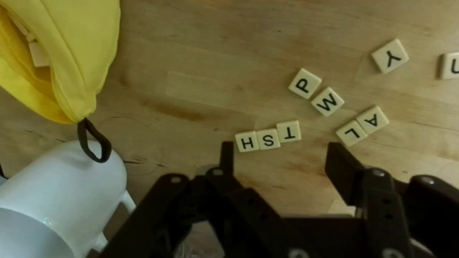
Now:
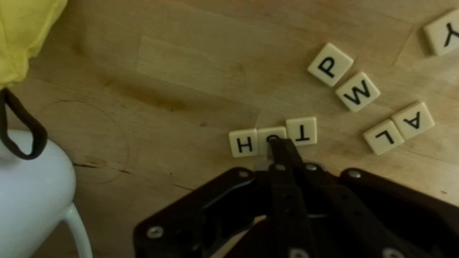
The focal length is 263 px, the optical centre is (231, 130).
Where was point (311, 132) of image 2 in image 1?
[295, 132]
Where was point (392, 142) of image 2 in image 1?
[358, 136]
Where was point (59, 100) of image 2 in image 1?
[111, 117]
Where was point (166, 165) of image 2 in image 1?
[190, 159]
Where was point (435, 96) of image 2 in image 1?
[388, 101]
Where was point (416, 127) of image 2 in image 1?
[375, 124]
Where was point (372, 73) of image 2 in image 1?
[337, 87]
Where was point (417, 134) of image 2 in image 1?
[377, 130]
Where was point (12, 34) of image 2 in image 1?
[88, 84]
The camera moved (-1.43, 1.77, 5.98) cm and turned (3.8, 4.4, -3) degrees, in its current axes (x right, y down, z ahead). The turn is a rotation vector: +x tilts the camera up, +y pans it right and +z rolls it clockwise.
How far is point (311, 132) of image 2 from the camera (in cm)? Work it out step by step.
Match in image 1: (295, 132)
Lens distortion: small
Without the rotation = (295, 132) rotated by (-3.8, -4.4, 3) degrees = (273, 152)
Shift in x = 273 − 311 = -38 px
Pixels from centre = 273 − 231 = 42 px
Depth = (focal length × move right − pixels from centre × move ahead) ÷ shift = (263 × (-1.43) − 42 × 5.98) ÷ (-38) = (-376.09 − 251.16) ÷ (-38) = -627.25 ÷ (-38) = 16.5 cm
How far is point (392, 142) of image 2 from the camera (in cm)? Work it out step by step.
Match in image 1: (358, 136)
Lens distortion: small
Without the rotation = (358, 136) rotated by (-3.8, -4.4, 3) degrees = (334, 159)
Shift in x = 334 − 392 = -58 px
Pixels from centre = 334 − 231 = 103 px
Depth = (focal length × move right − pixels from centre × move ahead) ÷ shift = (263 × (-1.43) − 103 × 5.98) ÷ (-58) = (-376.09 − 615.94) ÷ (-58) = -992.03 ÷ (-58) = 17.1 cm
